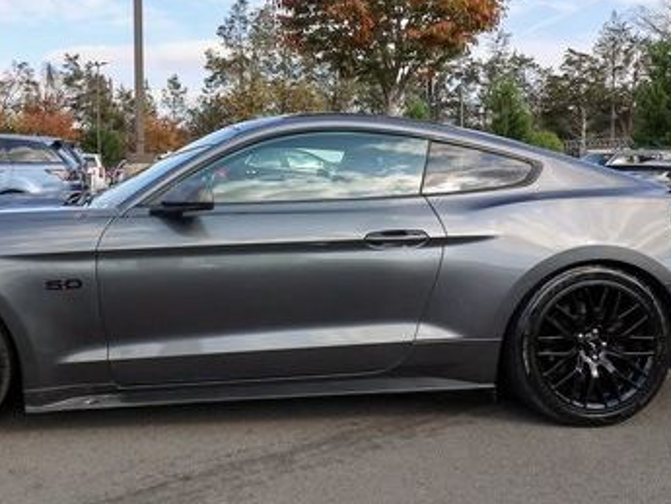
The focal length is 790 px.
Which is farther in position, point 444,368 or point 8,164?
point 8,164

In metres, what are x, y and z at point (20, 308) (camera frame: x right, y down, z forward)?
(-1.33, 0.24, 3.23)

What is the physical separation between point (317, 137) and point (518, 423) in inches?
63.6

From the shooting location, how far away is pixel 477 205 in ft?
12.3

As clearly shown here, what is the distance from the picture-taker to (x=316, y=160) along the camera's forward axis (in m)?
3.65

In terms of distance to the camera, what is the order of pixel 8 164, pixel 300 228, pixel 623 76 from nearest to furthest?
1. pixel 300 228
2. pixel 8 164
3. pixel 623 76

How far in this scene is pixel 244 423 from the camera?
3.74 m

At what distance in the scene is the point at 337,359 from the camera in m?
3.54

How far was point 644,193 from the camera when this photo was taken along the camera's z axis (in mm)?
3963

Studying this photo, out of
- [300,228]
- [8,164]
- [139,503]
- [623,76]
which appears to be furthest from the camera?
[623,76]

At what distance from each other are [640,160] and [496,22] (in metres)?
5.22

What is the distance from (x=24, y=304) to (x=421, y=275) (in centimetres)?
173

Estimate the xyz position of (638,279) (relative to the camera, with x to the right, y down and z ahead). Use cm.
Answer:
(138, 12, 389)

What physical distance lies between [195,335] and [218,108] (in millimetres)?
39818

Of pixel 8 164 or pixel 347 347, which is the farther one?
pixel 8 164

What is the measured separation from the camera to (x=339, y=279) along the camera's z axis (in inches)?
138

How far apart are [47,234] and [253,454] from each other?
4.22 feet

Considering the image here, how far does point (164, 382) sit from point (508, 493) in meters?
1.44

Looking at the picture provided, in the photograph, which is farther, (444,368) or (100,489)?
(444,368)

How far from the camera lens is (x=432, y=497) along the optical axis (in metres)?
3.08

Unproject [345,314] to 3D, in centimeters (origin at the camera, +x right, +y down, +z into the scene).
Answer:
(4, 27, 353)

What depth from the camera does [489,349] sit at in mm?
3729

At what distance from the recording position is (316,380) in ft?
11.7
